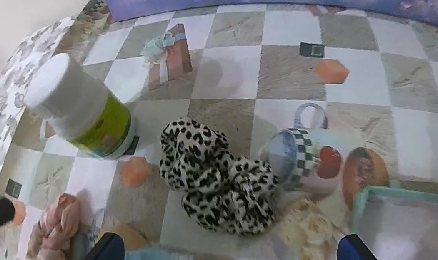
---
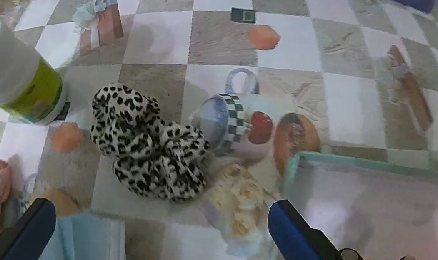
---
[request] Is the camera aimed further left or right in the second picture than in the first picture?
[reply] right
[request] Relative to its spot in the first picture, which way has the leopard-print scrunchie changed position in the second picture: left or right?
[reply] left
